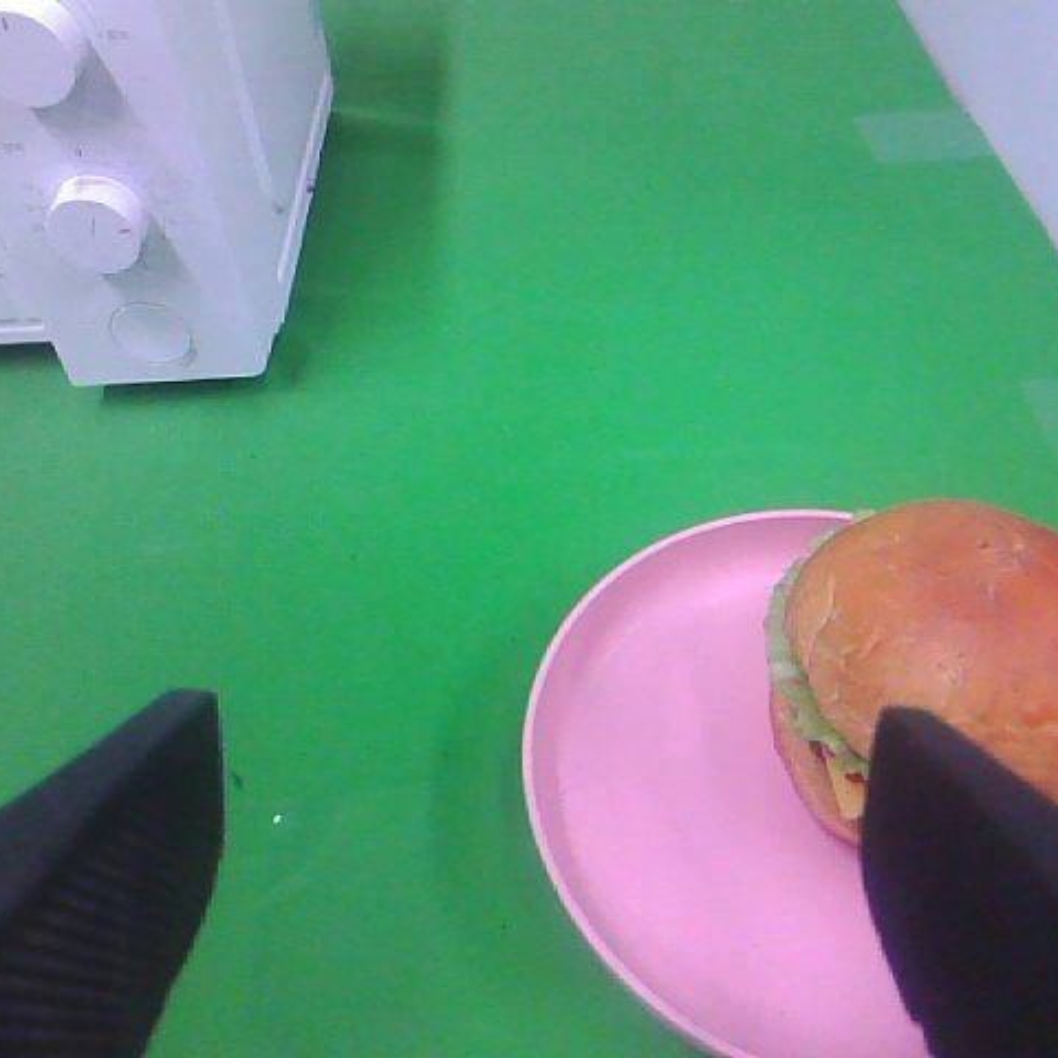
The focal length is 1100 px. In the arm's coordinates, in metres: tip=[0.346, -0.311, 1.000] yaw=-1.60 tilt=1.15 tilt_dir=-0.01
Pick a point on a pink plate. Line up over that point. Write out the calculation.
Pink plate: pixel (693, 869)
Going straight down, the gripper lands: below the picture
Error right in the picture: about 0.042 m
Error up in the picture: about 0.107 m
Picture right, in the arm's axes = (cos(yaw), sin(yaw)) = (cos(-1.60), sin(-1.60)) = (-0.029, -1.000)
Picture up, in the arm's axes = (-sin(yaw), cos(yaw)) = (1.000, -0.029)
Move = error right * picture right + error up * picture up = 0.042 * (-0.029, -1.000) + 0.107 * (1.000, -0.029) = (0.106, -0.045) m
Target = tip + move = (0.346, -0.311) + (0.106, -0.045) = (0.452, -0.356) m
Length of the move = sqrt(0.106^2 + (-0.045)^2) = 0.115 m
Lined up before the move (within 0.02 m)? 0.115 >= 0.02, so no
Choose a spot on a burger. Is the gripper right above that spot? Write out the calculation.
Burger: pixel (962, 611)
Going straight down, the gripper lands: below the picture
Error right in the picture: about 0.114 m
Error up in the picture: about 0.132 m
Picture right, in the arm's axes = (cos(yaw), sin(yaw)) = (cos(-1.60), sin(-1.60)) = (-0.029, -1.000)
Picture up, in the arm's axes = (-sin(yaw), cos(yaw)) = (1.000, -0.029)
Move = error right * picture right + error up * picture up = 0.114 * (-0.029, -1.000) + 0.132 * (1.000, -0.029) = (0.129, -0.118) m
Target = tip + move = (0.346, -0.311) + (0.129, -0.118) = (0.475, -0.429) m
Length of the move = sqrt(0.129^2 + (-0.118)^2) = 0.175 m
Lined up (within 0.02 m)? 0.175 >= 0.02, so no
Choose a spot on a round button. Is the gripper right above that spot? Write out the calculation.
Round button: pixel (27, 45)
Going straight down, the gripper lands: below the picture
Error right in the picture: about -0.178 m
Error up in the picture: about 0.320 m
Picture right, in the arm's axes = (cos(yaw), sin(yaw)) = (cos(-1.60), sin(-1.60)) = (-0.029, -1.000)
Picture up, in the arm's axes = (-sin(yaw), cos(yaw)) = (1.000, -0.029)
Move = error right * picture right + error up * picture up = -0.178 * (-0.029, -1.000) + 0.320 * (1.000, -0.029) = (0.325, 0.169) m
Target = tip + move = (0.346, -0.311) + (0.325, 0.169) = (0.671, -0.142) m
Length of the move = sqrt(0.325^2 + 0.169^2) = 0.366 m
Lined up (within 0.02 m)? 0.366 >= 0.02, so no
